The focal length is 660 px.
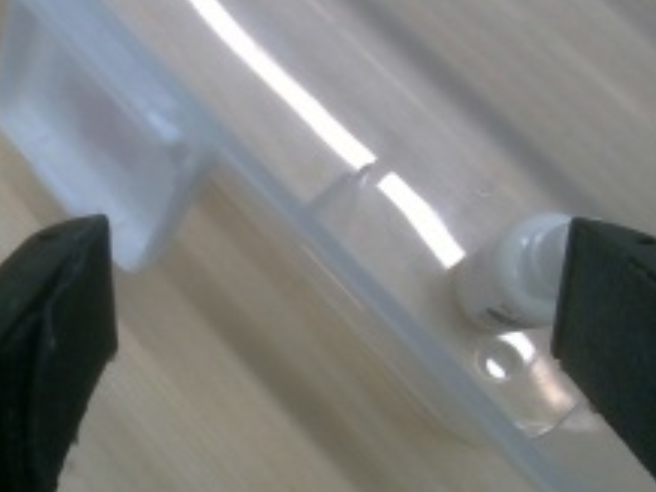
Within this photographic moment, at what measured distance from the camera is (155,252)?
0.557ft

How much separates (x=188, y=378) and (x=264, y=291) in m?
0.04

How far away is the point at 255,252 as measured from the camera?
23.1 cm

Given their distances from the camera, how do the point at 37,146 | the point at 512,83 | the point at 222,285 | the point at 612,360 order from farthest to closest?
the point at 512,83 > the point at 222,285 > the point at 37,146 > the point at 612,360

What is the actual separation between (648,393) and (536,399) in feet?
0.49

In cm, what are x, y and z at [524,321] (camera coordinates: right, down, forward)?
(5.3, 2.0, 18.7)

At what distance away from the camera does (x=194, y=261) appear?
9.02 inches

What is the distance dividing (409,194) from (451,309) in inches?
1.69

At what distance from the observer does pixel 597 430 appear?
22.8cm

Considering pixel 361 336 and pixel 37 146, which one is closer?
pixel 37 146

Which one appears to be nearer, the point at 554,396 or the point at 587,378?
the point at 587,378

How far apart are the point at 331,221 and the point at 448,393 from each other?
0.231ft

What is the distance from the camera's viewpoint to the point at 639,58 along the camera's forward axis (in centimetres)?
25.5

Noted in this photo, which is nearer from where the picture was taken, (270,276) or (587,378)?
(587,378)

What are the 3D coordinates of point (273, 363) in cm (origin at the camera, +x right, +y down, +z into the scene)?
(-1.9, 4.0, 22.4)

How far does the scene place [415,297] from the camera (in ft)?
0.76

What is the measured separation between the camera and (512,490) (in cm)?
22.3

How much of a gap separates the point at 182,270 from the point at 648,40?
19.5cm

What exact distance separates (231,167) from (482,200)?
3.58 inches

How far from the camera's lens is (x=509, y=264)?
179mm

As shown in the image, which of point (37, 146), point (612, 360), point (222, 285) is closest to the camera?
point (612, 360)

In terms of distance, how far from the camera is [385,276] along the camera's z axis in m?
0.23

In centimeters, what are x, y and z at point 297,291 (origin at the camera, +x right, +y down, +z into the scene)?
(-1.1, 1.5, 22.9)
